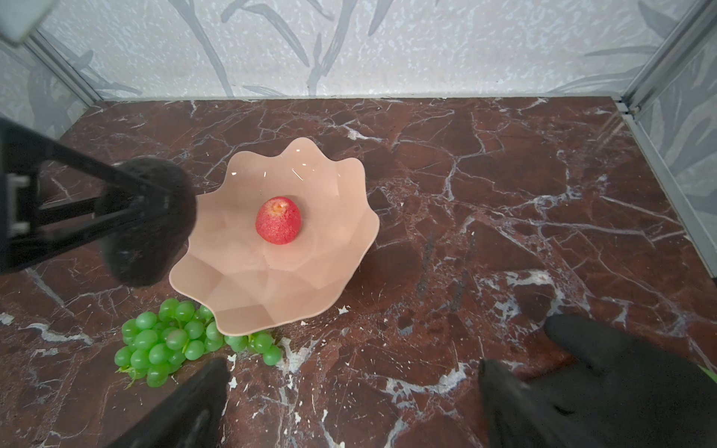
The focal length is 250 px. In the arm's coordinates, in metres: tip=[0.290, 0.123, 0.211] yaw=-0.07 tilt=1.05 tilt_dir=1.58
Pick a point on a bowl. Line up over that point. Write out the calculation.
Bowl: at (265, 285)
Spot straight below the gripper: (373, 390)
Offset right in the picture ~ -0.129 m
Offset up in the picture ~ 0.107 m
Picture right, in the arm's axes = (cos(yaw), sin(yaw)) = (cos(-0.07), sin(-0.07)) = (0.998, -0.070)
Picture up, in the arm's axes = (-sin(yaw), cos(yaw)) = (0.070, 0.998)
Move = offset right * picture right + offset up * picture up = -0.129 * (0.998, -0.070) + 0.107 * (0.070, 0.998) = (-0.121, 0.116) m
Target = tip + move = (0.290, 0.123) + (-0.121, 0.116) = (0.169, 0.239) m
Distance to move = sqrt((-0.121)**2 + 0.116**2) = 0.168 m
Lined up before the move (within 0.02 m)? 0.168 >= 0.02, so no
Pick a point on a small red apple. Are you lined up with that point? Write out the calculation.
Small red apple: at (277, 217)
Spot straight below the gripper: (373, 390)
Offset right in the picture ~ -0.107 m
Offset up in the picture ~ 0.175 m
Picture right, in the arm's axes = (cos(yaw), sin(yaw)) = (cos(-0.07), sin(-0.07)) = (0.998, -0.070)
Picture up, in the arm's axes = (-sin(yaw), cos(yaw)) = (0.070, 0.998)
Move = offset right * picture right + offset up * picture up = -0.107 * (0.998, -0.070) + 0.175 * (0.070, 0.998) = (-0.095, 0.182) m
Target = tip + move = (0.290, 0.123) + (-0.095, 0.182) = (0.195, 0.305) m
Distance to move = sqrt((-0.095)**2 + 0.182**2) = 0.205 m
Lined up (within 0.02 m)? 0.205 >= 0.02, so no
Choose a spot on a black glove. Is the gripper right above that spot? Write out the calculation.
Black glove: at (633, 395)
Spot straight below the gripper: (373, 390)
Offset right in the picture ~ 0.225 m
Offset up in the picture ~ -0.006 m
Picture right, in the arm's axes = (cos(yaw), sin(yaw)) = (cos(-0.07), sin(-0.07)) = (0.998, -0.070)
Picture up, in the arm's axes = (-sin(yaw), cos(yaw)) = (0.070, 0.998)
Move = offset right * picture right + offset up * picture up = 0.225 * (0.998, -0.070) + (-0.006) * (0.070, 0.998) = (0.224, -0.022) m
Target = tip + move = (0.290, 0.123) + (0.224, -0.022) = (0.514, 0.101) m
Distance to move = sqrt(0.224**2 + (-0.022)**2) = 0.225 m
Lined up (within 0.02 m)? 0.225 >= 0.02, so no
